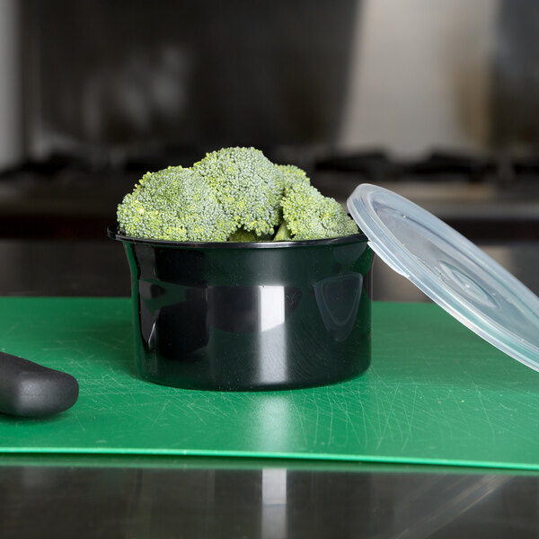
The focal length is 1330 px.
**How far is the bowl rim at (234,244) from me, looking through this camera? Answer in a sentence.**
The distance between the lens and the bowl rim at (234,244) is 648 mm.

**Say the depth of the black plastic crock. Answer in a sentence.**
The camera sees the black plastic crock at a depth of 663 mm.

